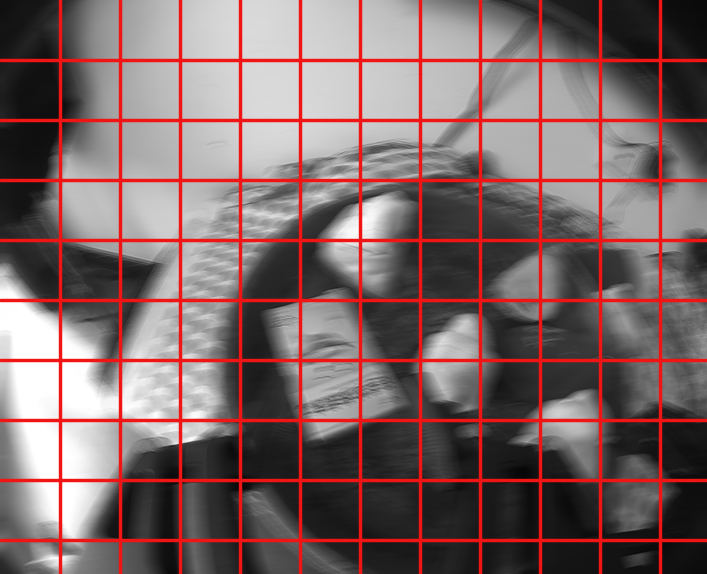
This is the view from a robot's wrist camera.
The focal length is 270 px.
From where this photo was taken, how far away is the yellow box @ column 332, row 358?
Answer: ~15cm
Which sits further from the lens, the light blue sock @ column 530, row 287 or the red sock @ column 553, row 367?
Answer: The light blue sock
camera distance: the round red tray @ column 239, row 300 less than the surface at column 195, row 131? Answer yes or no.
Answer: Yes
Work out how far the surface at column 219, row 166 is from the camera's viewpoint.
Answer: ~50cm
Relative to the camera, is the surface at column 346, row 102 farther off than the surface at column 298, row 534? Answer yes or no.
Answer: Yes
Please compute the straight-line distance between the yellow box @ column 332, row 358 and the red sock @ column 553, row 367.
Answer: ~15cm
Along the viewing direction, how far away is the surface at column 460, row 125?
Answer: ~33cm
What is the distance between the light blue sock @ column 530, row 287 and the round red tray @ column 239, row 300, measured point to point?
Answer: ~21cm
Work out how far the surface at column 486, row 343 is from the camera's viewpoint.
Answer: ~16cm
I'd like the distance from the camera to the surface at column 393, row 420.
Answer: ~16cm
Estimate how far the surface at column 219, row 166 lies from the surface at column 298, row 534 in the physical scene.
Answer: ~64cm
